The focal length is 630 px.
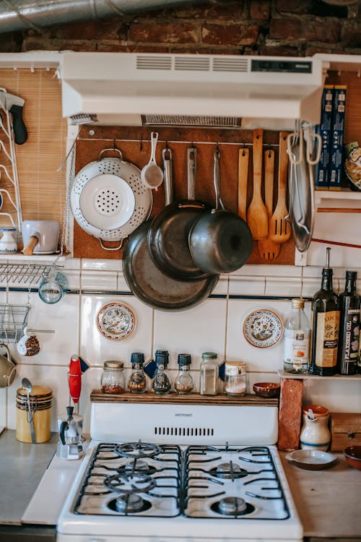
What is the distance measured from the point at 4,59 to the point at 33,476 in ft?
4.42

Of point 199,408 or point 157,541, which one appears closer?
point 157,541

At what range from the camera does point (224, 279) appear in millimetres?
2230

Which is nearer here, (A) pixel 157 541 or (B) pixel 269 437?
(A) pixel 157 541

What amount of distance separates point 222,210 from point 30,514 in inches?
42.6

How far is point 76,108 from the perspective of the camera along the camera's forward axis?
5.57 ft

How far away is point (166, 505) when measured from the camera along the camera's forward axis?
1729mm

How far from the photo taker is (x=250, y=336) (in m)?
2.25

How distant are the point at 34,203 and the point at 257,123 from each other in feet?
2.73

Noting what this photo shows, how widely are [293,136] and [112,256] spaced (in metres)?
0.75

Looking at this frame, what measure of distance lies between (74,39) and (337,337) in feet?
4.51

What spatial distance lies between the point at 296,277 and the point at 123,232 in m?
0.63

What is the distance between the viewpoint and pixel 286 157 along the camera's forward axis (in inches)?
84.8

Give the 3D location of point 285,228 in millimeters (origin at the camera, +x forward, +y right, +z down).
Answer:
(2162, 363, -146)

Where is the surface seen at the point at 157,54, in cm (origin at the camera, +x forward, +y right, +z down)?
(162, -6, -56)

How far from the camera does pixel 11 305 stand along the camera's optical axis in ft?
7.40

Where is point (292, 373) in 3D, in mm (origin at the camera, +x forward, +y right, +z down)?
(2168, 386, 356)

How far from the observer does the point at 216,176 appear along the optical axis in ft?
7.05

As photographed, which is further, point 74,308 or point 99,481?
point 74,308

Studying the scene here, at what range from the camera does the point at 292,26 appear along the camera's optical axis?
216cm

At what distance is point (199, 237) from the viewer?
6.68ft
